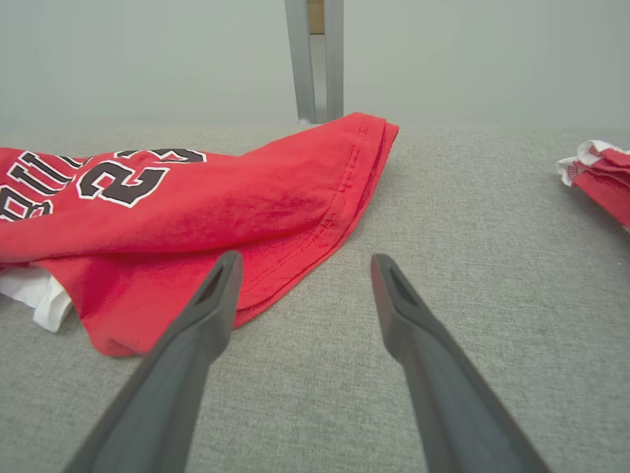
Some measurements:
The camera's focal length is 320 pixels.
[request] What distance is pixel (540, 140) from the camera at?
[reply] 31.8 cm
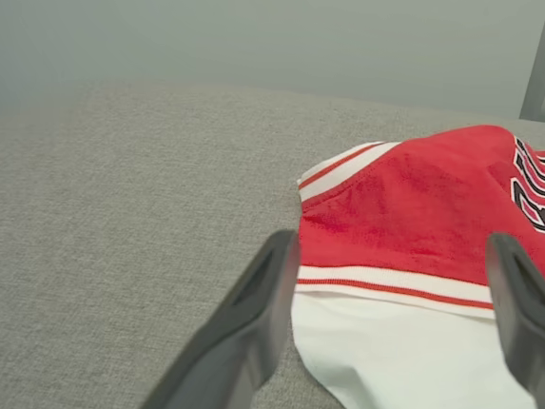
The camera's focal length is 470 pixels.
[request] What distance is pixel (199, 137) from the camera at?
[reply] 38.2 cm
